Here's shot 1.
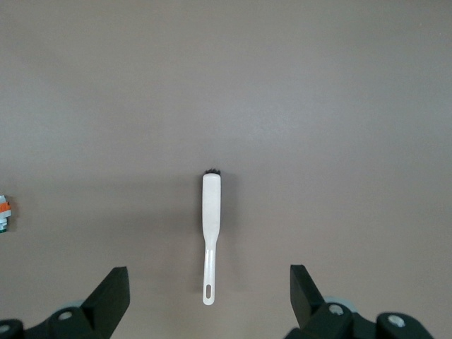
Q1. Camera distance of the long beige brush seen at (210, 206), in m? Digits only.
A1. 0.590

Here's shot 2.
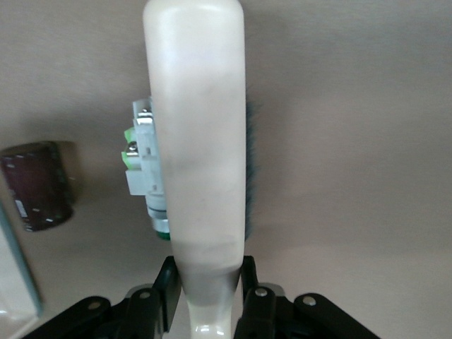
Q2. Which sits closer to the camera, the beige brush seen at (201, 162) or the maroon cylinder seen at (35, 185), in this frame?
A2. beige brush

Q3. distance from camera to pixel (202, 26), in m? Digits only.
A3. 0.098

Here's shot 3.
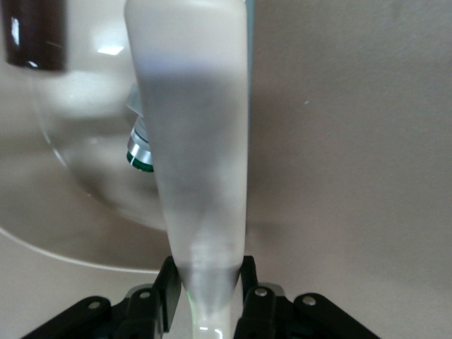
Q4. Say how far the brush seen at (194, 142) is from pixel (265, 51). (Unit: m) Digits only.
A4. 0.077

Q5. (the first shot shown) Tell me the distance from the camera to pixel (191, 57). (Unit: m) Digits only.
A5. 0.603

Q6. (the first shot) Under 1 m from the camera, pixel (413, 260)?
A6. yes

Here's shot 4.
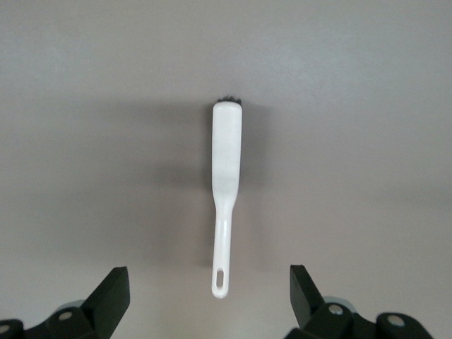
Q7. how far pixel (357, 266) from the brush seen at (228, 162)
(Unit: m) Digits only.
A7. 0.293

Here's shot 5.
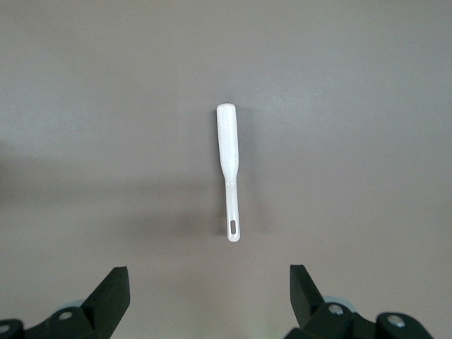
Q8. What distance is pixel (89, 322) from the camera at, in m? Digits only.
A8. 0.110

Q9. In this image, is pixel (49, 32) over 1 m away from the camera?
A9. no

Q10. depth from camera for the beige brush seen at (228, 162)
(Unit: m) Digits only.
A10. 0.563

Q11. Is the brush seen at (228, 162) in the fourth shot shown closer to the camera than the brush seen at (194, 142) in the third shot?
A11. no

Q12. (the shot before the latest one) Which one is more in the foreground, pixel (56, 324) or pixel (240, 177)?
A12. pixel (56, 324)

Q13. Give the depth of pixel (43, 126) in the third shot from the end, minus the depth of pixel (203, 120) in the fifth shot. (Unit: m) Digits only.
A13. -0.399

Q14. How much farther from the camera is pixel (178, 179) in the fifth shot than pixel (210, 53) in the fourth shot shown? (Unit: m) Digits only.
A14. 0.235

